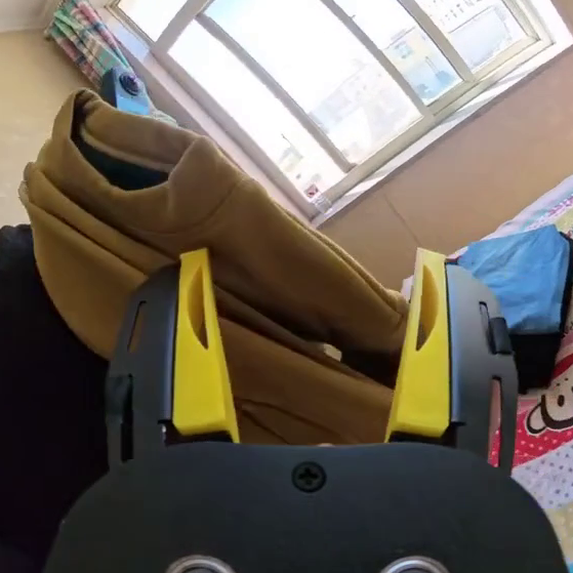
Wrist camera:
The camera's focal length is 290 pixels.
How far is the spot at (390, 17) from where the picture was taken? From where the picture was taken, the spot at (390, 17) is about 0.929 metres away.
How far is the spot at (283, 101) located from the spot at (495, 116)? Taking depth into account, the spot at (283, 101) and the spot at (495, 116) are 1.026 metres apart.
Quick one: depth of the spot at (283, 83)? The range from the camera to the spot at (283, 83) is 1.240 metres.
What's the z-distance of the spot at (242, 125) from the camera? From the viewpoint of this photo, the spot at (242, 125) is 1.415 metres away.
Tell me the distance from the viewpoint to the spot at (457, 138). Relative to the camera, the spot at (457, 138) sits at a depth of 0.966 metres.
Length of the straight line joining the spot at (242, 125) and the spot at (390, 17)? Between the spot at (242, 125) and the spot at (390, 17), the distance is 0.967 metres.
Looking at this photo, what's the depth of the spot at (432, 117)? The photo places the spot at (432, 117) at a depth of 1.122 metres.
